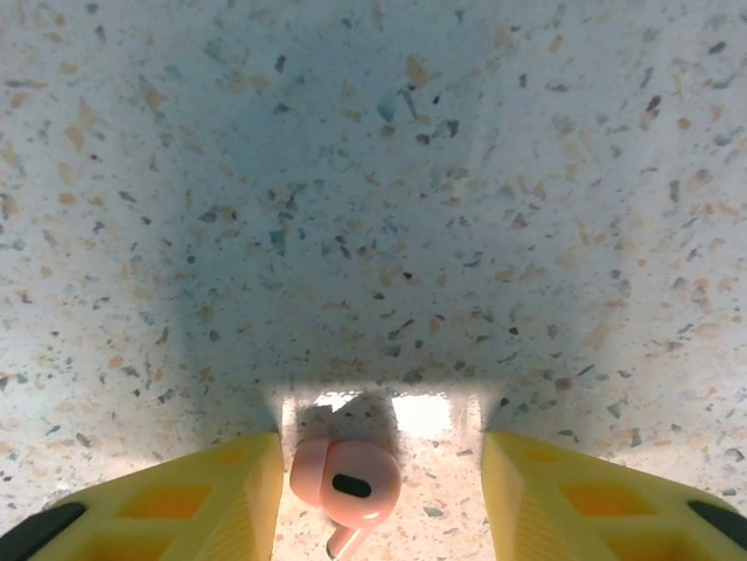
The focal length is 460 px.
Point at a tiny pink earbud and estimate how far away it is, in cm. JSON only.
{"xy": [342, 482], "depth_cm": 8.3}
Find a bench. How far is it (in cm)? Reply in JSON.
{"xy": [350, 175], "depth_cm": 7.3}
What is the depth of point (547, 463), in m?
0.075
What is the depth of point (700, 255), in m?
0.078
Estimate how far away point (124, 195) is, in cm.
7.5
